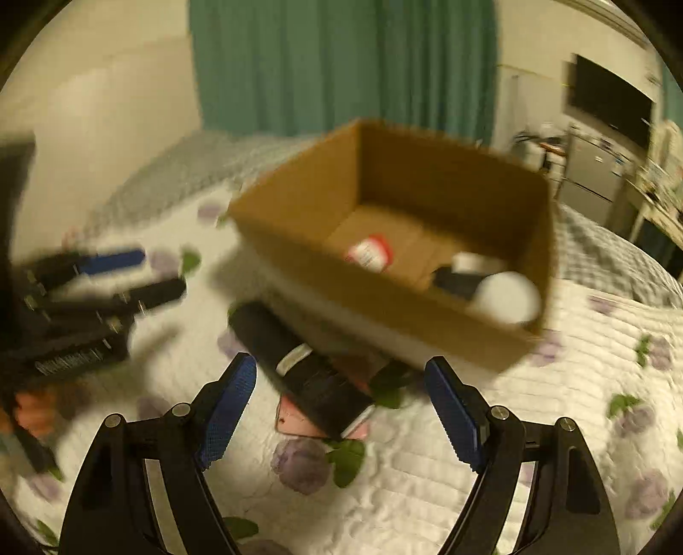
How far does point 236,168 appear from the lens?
0.400 meters

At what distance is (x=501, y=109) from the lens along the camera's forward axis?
1.306 meters

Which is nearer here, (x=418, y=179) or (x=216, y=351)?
(x=216, y=351)

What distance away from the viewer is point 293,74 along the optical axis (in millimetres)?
1016

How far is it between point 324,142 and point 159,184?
380 mm

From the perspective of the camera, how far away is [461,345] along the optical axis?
0.409 feet

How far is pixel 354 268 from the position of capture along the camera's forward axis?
0.420ft

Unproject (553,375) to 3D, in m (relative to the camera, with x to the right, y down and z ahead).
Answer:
(0.179, 0.075, 0.159)

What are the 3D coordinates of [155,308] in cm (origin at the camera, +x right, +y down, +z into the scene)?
(-11.0, 1.3, 12.7)

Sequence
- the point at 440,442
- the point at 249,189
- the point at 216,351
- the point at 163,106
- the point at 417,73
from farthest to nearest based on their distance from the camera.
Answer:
the point at 417,73 → the point at 163,106 → the point at 216,351 → the point at 249,189 → the point at 440,442

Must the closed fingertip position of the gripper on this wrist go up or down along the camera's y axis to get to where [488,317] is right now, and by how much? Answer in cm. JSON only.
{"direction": "up", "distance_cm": 2.3}

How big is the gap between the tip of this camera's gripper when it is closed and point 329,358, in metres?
0.084

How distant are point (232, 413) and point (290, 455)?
103mm

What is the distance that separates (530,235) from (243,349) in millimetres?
291

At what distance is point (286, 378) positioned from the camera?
180mm

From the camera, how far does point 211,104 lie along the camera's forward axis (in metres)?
0.796

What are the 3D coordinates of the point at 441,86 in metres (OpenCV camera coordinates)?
(0.769, -1.535, 1.470)

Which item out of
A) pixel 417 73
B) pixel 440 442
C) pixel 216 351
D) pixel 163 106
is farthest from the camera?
pixel 417 73

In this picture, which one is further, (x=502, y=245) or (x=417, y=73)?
(x=417, y=73)

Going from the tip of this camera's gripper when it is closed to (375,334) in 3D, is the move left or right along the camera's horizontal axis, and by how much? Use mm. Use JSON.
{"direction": "right", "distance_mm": 22}

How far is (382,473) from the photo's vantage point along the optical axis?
0.142 meters

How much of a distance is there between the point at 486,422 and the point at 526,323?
0.068 metres

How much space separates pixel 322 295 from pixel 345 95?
1.768 meters

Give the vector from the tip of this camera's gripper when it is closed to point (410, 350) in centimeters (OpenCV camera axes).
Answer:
(4.3, 0.4, 3.1)

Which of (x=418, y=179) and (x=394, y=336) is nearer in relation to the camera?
(x=394, y=336)

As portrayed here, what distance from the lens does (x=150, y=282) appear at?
126mm

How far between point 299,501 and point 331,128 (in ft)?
5.697
